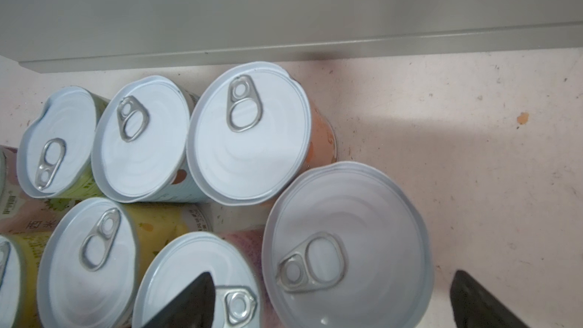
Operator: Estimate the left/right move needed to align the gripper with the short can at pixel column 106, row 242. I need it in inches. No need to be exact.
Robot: 5 left
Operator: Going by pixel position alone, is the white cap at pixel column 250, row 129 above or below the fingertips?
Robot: above
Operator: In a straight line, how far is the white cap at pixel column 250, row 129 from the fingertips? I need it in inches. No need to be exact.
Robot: 3
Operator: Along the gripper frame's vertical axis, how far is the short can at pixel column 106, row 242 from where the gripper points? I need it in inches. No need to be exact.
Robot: 1 down
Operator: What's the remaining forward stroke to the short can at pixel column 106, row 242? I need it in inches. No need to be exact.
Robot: 2
